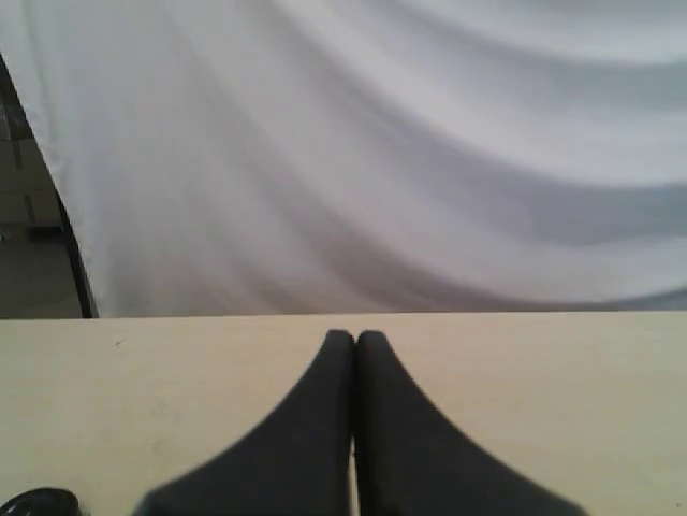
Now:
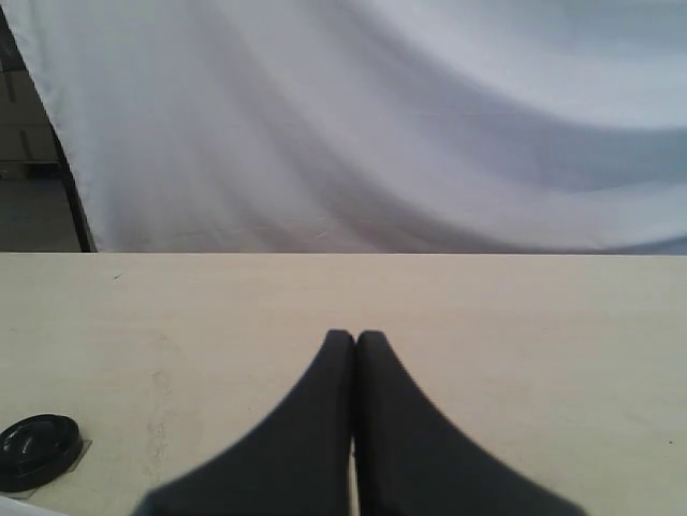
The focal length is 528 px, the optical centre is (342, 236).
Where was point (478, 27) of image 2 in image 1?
[468, 92]
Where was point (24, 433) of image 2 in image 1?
[23, 507]
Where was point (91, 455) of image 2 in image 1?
out of view
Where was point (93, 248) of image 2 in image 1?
[95, 312]
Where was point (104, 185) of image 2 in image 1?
[107, 249]
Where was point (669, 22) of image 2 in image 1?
[652, 83]
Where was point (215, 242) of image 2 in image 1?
[216, 303]
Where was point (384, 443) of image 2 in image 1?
on the gripper
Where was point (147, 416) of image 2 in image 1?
[146, 488]
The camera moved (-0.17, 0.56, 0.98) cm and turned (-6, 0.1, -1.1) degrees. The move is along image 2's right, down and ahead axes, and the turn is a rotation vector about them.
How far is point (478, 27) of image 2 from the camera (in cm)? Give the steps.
In image 1: (468, 92)
Lens distortion: small
Corrected for the turn = (468, 92) rotated by (6, -0.1, 1.1) degrees = (475, 33)
Shift in y = 33 - 27 = 6 px, too small to triangulate
Estimated depth ≈ 91.3 cm
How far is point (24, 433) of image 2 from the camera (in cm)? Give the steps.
In image 1: (23, 507)
Lens distortion: small
Corrected for the turn = (23, 507) rotated by (6, -0.1, 1.1) degrees = (32, 435)
Shift in x = 32 - 24 = 8 px, too small to triangulate
Estimated depth ≈ 38.7 cm
